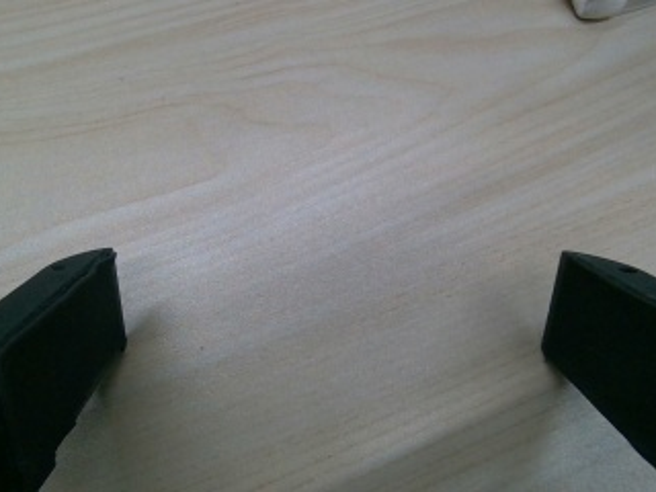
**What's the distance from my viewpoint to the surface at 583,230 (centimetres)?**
Maybe 11.8 cm.

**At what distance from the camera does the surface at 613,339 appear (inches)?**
2.9 in.

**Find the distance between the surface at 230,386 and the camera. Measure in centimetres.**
About 9.5 cm.

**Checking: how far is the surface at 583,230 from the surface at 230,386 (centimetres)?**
About 9.5 cm, straight-line.

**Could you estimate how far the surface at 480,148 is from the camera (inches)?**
5.0 in, roughly.

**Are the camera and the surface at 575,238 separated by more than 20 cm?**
no

